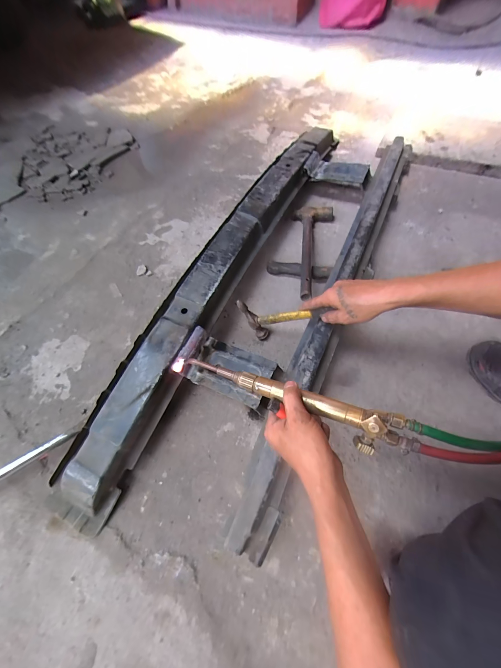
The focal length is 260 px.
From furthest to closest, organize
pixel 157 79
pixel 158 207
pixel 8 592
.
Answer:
pixel 157 79
pixel 158 207
pixel 8 592

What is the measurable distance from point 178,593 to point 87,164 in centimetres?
129.6

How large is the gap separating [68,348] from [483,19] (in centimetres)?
278.3

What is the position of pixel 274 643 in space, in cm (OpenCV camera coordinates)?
(3.4, 43.9, 36.6)

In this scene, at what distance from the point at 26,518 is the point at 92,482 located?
0.15 m

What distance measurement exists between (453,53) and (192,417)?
2.25m

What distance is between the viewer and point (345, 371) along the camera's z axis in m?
0.56

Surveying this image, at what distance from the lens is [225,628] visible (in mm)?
373

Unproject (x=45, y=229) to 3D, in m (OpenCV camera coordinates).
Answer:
(-0.644, -0.330, 0.824)

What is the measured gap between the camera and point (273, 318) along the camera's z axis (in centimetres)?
54.7

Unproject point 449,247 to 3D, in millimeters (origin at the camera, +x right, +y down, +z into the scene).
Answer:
(545, -236, 724)

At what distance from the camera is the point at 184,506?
45.4 centimetres

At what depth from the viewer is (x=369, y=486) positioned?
0.45 m

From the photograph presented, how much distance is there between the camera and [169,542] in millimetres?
427

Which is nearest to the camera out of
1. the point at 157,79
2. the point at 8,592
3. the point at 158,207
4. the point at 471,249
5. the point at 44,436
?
the point at 8,592

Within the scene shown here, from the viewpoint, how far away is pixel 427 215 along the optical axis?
788 millimetres

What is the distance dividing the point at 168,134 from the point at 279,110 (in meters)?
0.48

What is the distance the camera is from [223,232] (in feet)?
2.01

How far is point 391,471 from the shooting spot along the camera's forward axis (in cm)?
46.7

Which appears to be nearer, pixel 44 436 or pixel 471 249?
pixel 44 436

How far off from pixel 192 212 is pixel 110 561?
0.85m

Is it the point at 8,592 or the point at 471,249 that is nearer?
the point at 8,592

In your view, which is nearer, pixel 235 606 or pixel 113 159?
pixel 235 606
